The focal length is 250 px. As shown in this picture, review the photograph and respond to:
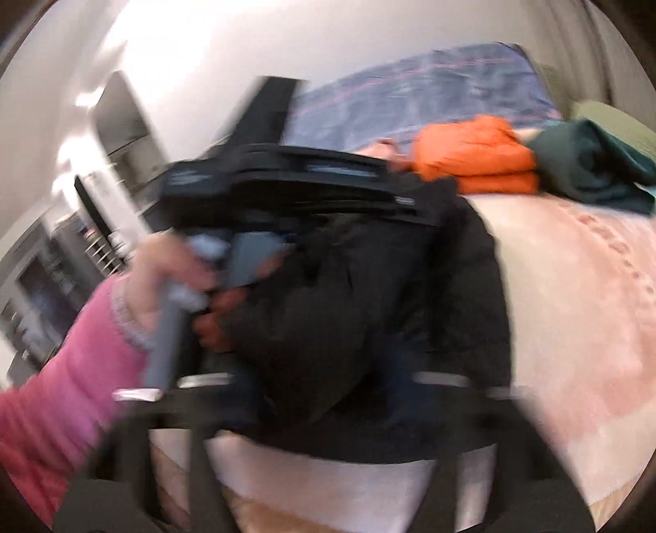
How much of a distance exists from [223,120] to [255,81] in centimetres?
35.9

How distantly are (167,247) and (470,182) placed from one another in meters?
0.45

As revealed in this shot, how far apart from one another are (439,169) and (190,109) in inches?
71.70

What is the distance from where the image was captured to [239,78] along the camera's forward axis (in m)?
1.15

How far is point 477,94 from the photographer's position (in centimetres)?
73.9

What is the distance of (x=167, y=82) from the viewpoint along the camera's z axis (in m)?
1.23

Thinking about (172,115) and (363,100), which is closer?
(363,100)

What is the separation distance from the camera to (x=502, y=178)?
0.34 meters

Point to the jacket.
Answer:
(369, 311)

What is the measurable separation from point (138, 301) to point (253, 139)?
0.393 ft

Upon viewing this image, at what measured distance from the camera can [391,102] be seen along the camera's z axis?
915mm

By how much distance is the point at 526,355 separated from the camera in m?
0.16

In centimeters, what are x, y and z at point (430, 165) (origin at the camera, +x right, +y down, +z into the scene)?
(18.3, -18.1, 39.6)

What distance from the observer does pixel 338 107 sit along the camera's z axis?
101.7 centimetres

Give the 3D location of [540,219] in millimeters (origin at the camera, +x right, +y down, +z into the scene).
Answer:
(292, -66, 248)

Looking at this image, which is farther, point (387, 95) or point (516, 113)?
point (387, 95)

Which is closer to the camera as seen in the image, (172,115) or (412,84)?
(412,84)

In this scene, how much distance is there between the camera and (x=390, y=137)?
95.0 centimetres
